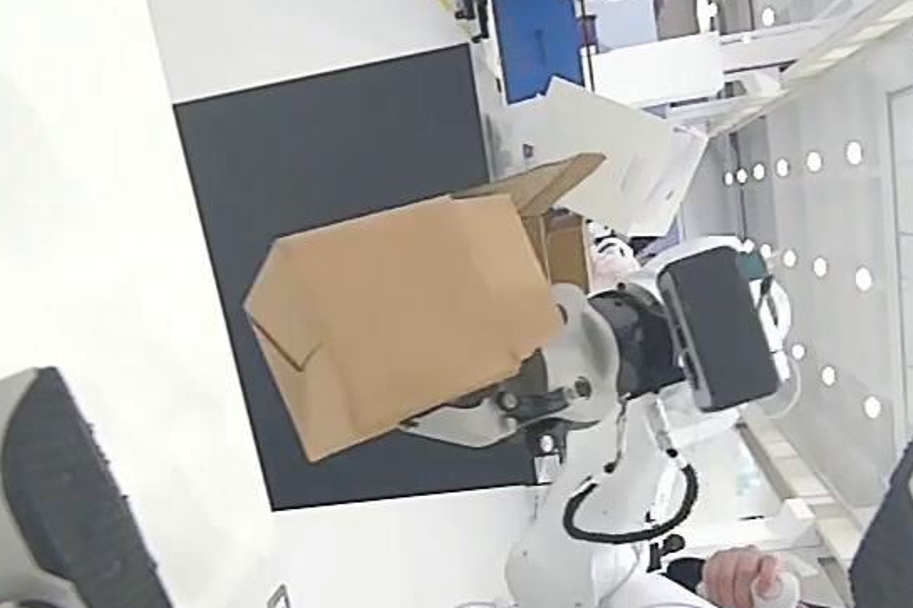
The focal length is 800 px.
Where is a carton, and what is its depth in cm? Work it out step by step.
Position in the image: (391, 315)
Edge pixels: (409, 205), (485, 385)
Span in pixels = sqrt((485 - 409)**2 + (385 - 205)**2) = 195 px
Real span ~ 8.3 cm
Distance from the camera = focal length * real span / span in pixels = 800 * 8.3 / 195 = 34.1 cm
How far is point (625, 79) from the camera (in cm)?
663.9
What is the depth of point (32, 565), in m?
0.082
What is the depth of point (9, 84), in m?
0.553
